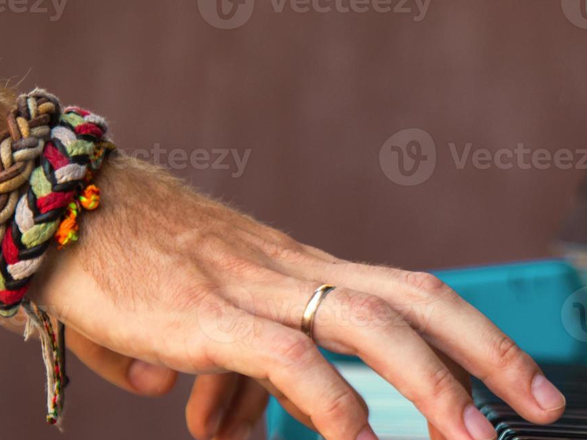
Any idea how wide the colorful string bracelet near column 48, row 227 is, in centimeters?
It's about 2.3 cm across.
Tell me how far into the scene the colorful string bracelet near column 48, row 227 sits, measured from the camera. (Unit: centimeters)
Looks like 49.0 cm.
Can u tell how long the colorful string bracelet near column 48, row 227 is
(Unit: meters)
Estimated 0.110 m.
